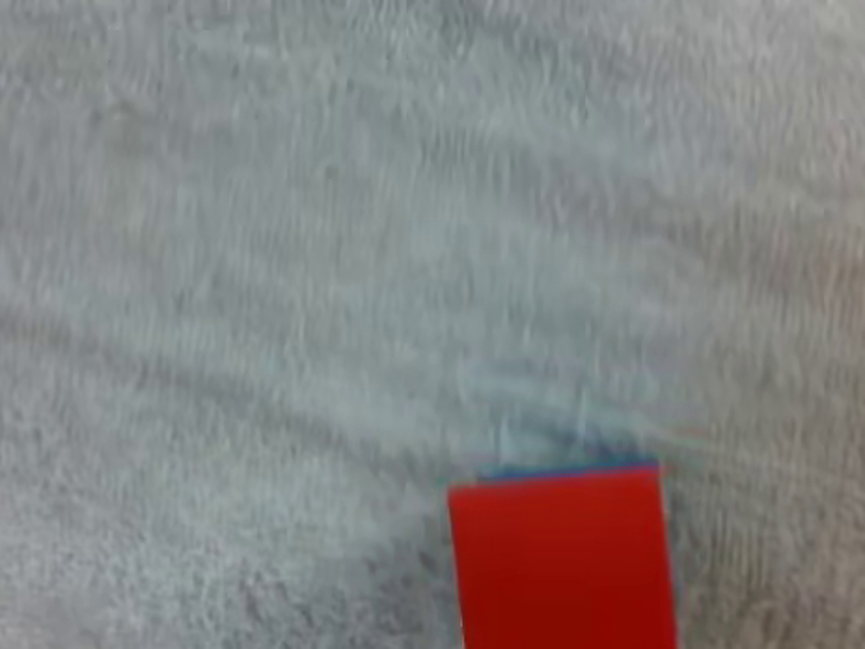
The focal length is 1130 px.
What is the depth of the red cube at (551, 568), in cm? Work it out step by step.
Real size ≈ 4.5 cm
Edges: (457, 578), (670, 556)
Size in the image = √((670 − 457)² + (578 − 556)²) = 214 px
Depth = focal length × real size ÷ size in the image = 1130 × 4.5 ÷ 214 = 23.8 cm
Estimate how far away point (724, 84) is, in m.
0.274
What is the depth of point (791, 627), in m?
0.277
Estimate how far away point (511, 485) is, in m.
0.238
